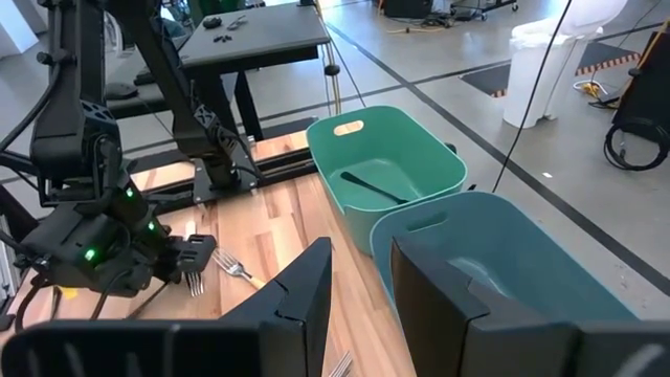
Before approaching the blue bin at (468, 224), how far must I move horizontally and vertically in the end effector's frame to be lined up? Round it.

18 cm right, 15 cm down.

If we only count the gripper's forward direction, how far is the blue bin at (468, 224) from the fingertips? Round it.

32 cm.

